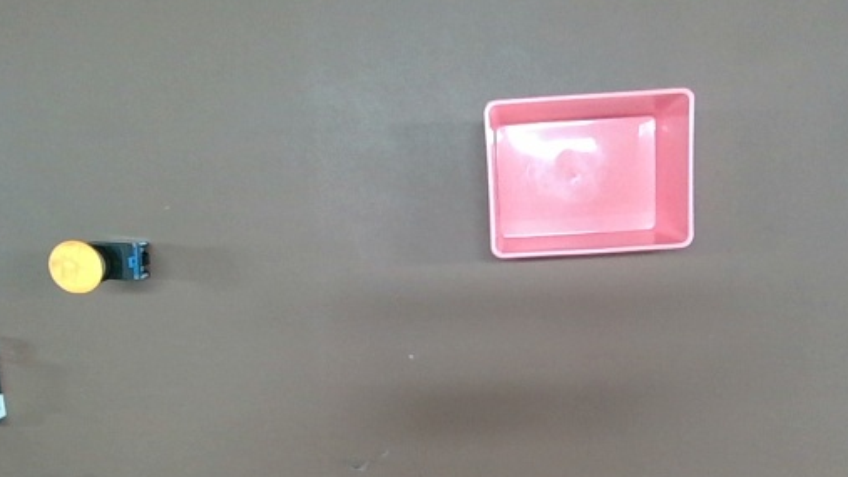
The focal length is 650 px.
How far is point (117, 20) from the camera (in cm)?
50.1
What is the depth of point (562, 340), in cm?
54.6
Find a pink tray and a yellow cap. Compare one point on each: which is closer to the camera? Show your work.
Pink tray: at (591, 173), depth ≈ 51.5 cm
Yellow cap: at (77, 266), depth ≈ 46.7 cm
Compare the depths: 46.7 < 51.5
Closer to the camera: yellow cap
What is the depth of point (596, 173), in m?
0.515
